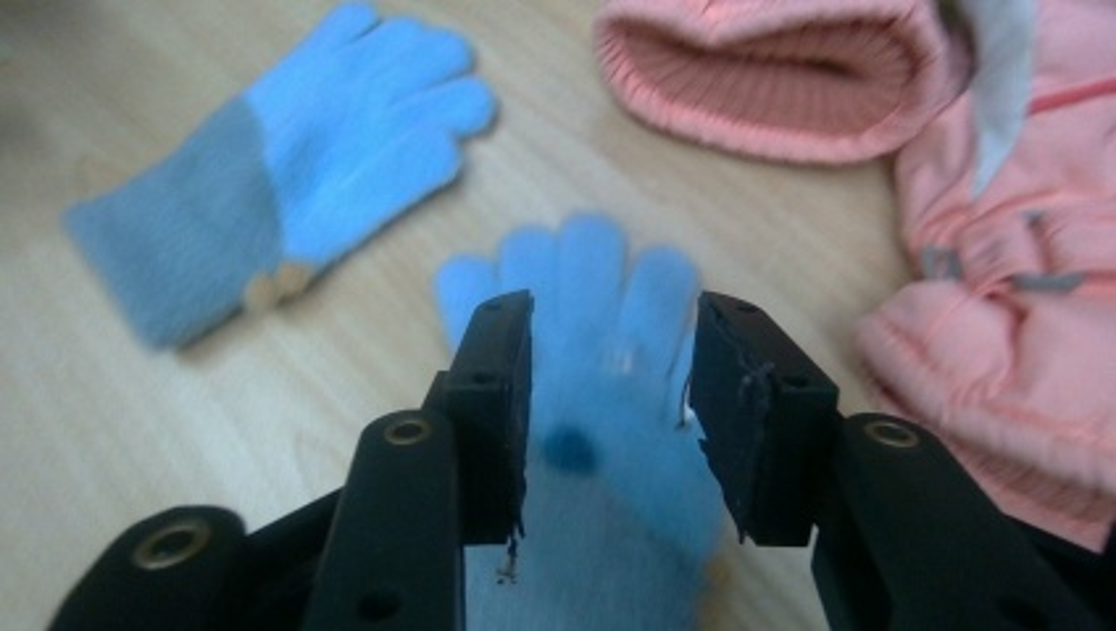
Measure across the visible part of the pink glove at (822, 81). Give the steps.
Physical size ≈ 10.0 cm
Edges: (606, 81), (962, 81)
Apparent size = 962 − 606 = 356 px
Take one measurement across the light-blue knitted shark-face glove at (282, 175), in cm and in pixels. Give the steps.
Physical size ≈ 13.4 cm
Edges: (117, 297), (465, 42)
Apparent size = √((465 − 117)² + (297 − 42)²) = 431 px
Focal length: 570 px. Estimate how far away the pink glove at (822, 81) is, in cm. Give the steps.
Depth = focal length × physical size ÷ apparent size = 570 × 10.0 ÷ 356 = 16.0 cm
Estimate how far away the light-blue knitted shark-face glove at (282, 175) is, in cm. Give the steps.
Depth = focal length × physical size ÷ apparent size = 570 × 13.4 ÷ 431 = 17.7 cm
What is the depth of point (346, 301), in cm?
17.2
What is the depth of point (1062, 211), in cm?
13.5
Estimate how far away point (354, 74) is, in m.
0.19
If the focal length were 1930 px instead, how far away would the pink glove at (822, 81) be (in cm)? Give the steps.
Depth = focal length × physical size ÷ apparent size = 1930 × 10.0 ÷ 356 = 54.2 cm
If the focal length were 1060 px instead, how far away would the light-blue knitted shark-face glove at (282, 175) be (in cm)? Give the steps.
Depth = focal length × physical size ÷ apparent size = 1060 × 13.4 ÷ 431 = 33.0 cm
